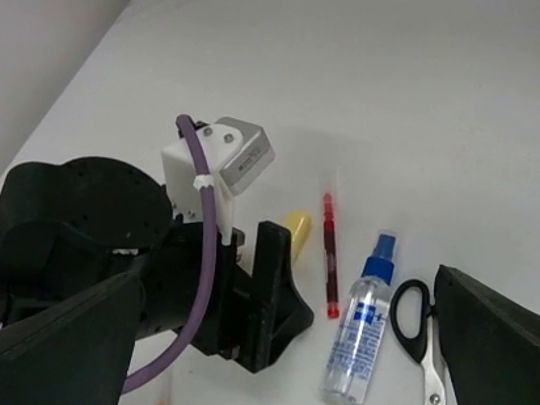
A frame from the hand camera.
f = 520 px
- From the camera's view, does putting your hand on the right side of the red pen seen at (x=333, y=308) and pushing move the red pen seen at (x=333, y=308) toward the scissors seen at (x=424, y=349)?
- No
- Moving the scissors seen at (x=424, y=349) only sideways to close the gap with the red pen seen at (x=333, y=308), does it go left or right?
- Left
